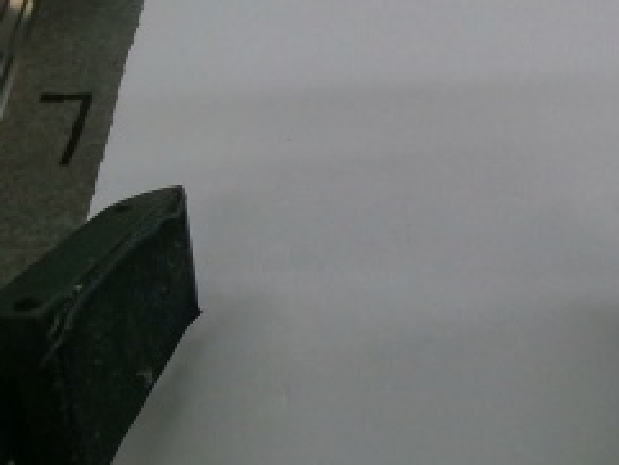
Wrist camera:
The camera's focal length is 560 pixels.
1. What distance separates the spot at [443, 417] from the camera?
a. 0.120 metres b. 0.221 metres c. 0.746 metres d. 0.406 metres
a
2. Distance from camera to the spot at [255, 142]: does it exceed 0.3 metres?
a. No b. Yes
a
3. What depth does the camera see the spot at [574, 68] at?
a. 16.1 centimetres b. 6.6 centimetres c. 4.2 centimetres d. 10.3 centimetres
a
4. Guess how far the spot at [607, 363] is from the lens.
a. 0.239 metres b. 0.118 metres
b
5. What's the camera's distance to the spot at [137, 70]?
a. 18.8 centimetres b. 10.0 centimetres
a
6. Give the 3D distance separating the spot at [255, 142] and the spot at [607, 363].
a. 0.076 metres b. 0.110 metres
b
